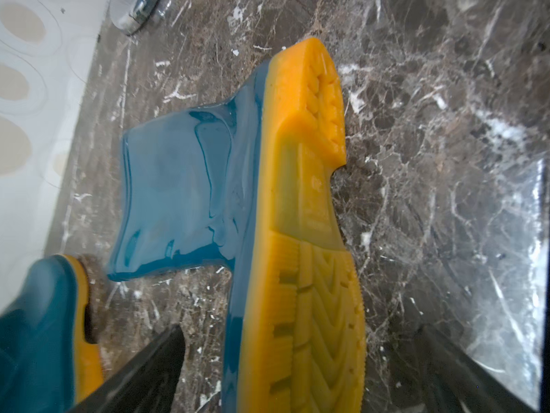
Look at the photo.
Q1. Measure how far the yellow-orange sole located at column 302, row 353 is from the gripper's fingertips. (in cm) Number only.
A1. 0.6

